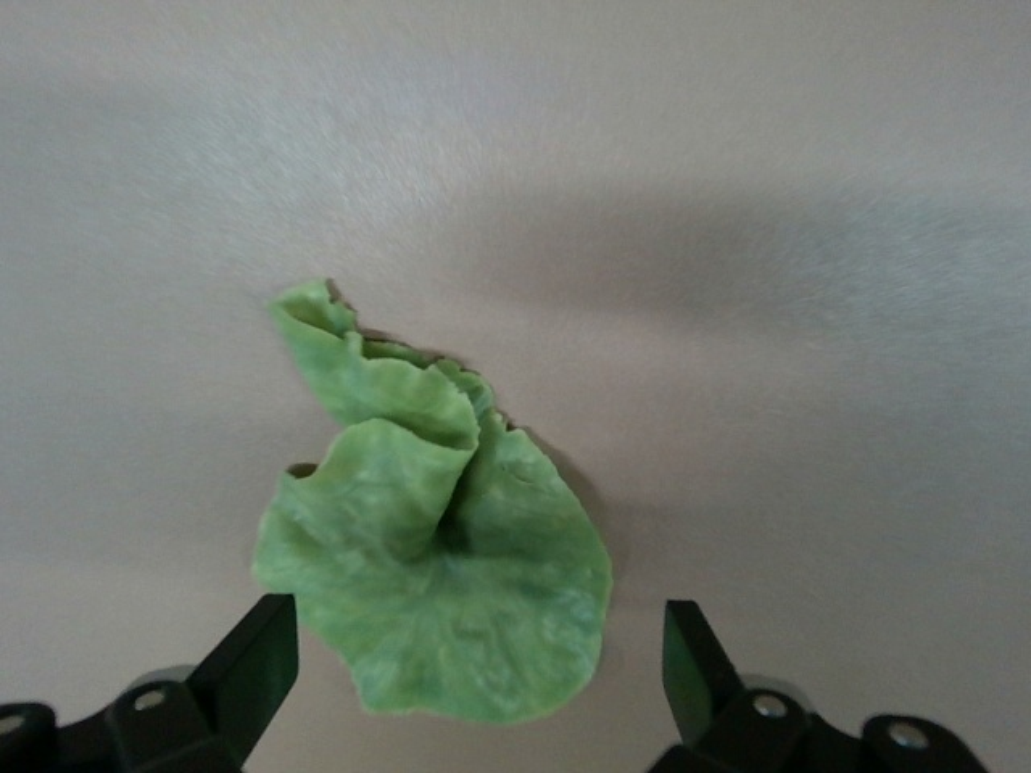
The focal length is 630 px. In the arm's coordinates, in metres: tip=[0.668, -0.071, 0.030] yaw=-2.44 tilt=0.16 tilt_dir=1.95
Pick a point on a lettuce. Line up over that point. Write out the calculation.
Lettuce: at (438, 554)
Where the gripper would land: (492, 566)
Gap right in the image ≈ -0.017 m
Gap up in the image ≈ 0.004 m
Image right, in the arm's axes = (cos(yaw), sin(yaw)) = (cos(-2.44), sin(-2.44)) = (-0.764, -0.645)
Image up, in the arm's axes = (-sin(yaw), cos(yaw)) = (0.645, -0.764)
Move = gap right * image right + gap up * image up = -0.017 * (-0.764, -0.645) + 0.004 * (0.645, -0.764) = (0.016, 0.008) m
Target = tip + move = (0.668, -0.071) + (0.016, 0.008) = (0.684, -0.063) m
Distance to move = sqrt(0.016^2 + 0.008^2) = 0.018 m
Lined up already (within 0.02 m)? 0.018 < 0.02, so yes
